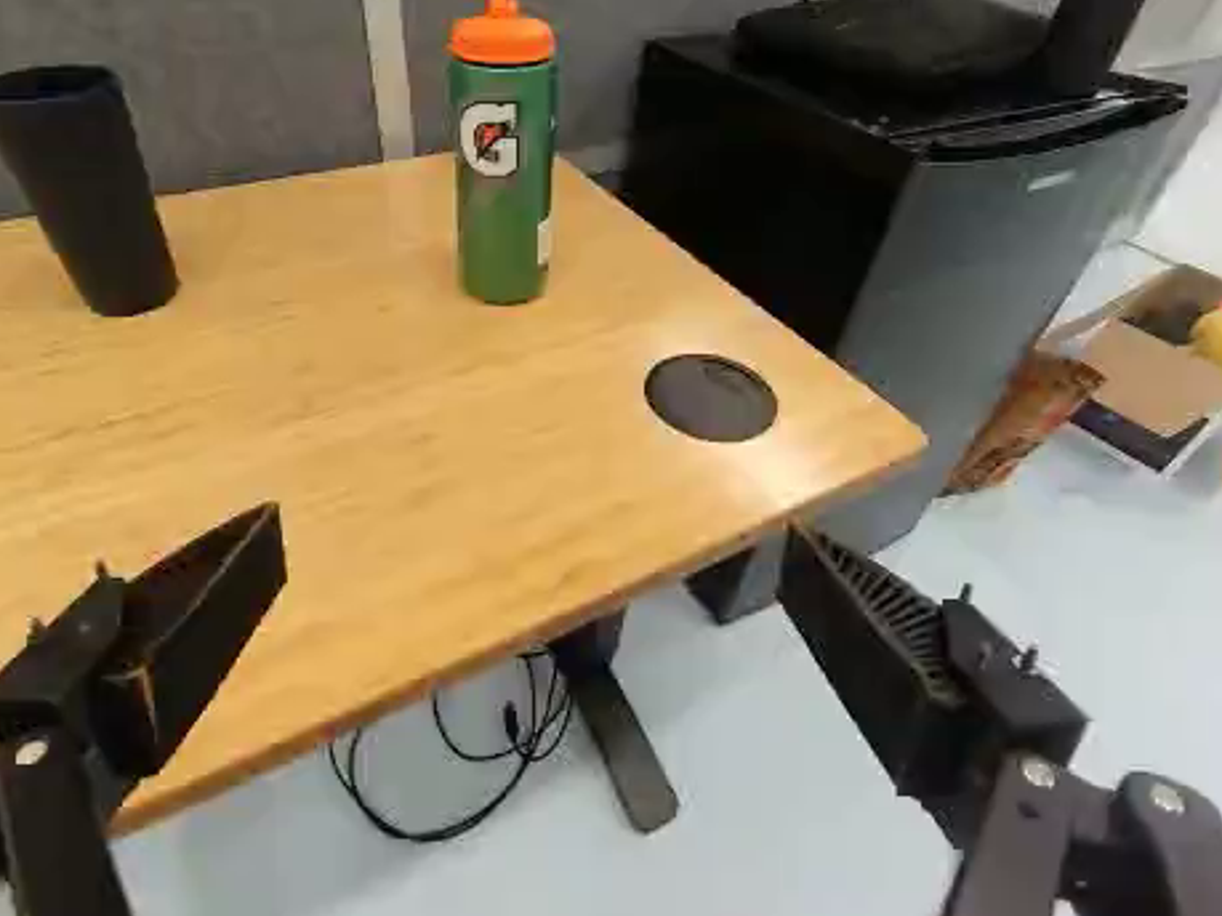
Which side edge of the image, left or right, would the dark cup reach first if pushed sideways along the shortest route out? left
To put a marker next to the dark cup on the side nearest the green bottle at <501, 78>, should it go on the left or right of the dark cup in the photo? right
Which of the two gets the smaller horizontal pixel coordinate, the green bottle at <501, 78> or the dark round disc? the green bottle
